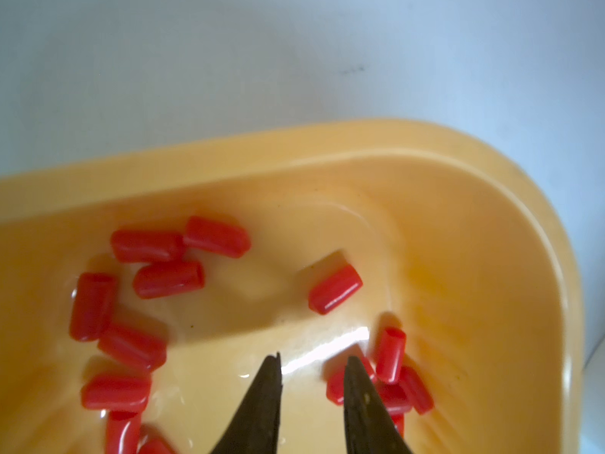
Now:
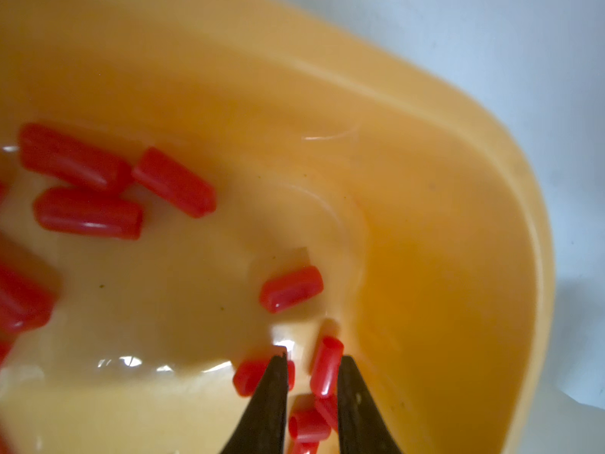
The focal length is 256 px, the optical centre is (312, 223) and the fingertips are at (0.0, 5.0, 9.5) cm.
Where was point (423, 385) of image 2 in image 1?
[479, 353]
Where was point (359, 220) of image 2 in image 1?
[378, 210]
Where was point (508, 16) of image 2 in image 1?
out of view
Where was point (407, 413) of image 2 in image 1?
[474, 382]
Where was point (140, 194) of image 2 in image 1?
[195, 253]
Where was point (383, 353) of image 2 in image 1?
[439, 329]
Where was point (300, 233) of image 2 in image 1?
[330, 239]
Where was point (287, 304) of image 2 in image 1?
[334, 304]
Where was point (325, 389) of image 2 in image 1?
[392, 376]
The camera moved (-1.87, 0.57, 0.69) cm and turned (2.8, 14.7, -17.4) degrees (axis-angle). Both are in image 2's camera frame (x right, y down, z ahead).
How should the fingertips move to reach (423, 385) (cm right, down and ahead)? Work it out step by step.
Match in image 1: (479, 353)
Lens distortion: small
With the camera's turn undone = (479, 353) rotated by (-2.8, -14.7, 17.4) degrees = (359, 386)
Shift in x = 359 - 423 = -64 px
Pixels from centre = 359 - 312 = 47 px
Depth = (focal length × move right - pixels from centre × move ahead) / shift = (256 × (-1.87) - 47 × 0.69) / (-64) = (-478.72 - 32.43) / (-64) = -511.15 / (-64) = 8.0 cm
Right of the camera ≈ 3.5 cm
Down from the camera ≈ 4.7 cm
Offset = (right, down, depth) - fingertips = (3.5, 4.7, 8.0) - (0.0, 5.0, 9.5) = (3.5, -0.3, -1.5) cm
Between the fingers? maybe
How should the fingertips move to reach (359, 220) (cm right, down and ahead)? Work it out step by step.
Match in image 1: (378, 210)
Lens distortion: small
With the camera's turn undone = (378, 210) rotated by (-2.8, -14.7, 17.4) degrees = (311, 233)
Shift in x = 311 - 359 = -48 px
Pixels from centre = 311 - 312 = -1 px
Depth = (focal length × move right - pixels from centre × move ahead) / shift = (256 × (-1.87) - (-1) × 0.69) / (-48) = (-478.72 - (-0.69)) / (-48) = -478.03 / (-48) = 10.0 cm
Right of the camera = (x - centre x) × depth / focal length = (359 - 312) × 10.0 / 256 = 1.8 cm
Down from the camera = (y - centre y) × depth / focal length = (220 - 223) × 10.0 / 256 = -0.1 cm
Offset = (right, down, depth) - fingertips = (1.8, -0.1, 10.0) - (0.0, 5.0, 9.5) = (1.8, -5.1, 0.5) cm
Between the fingers? no
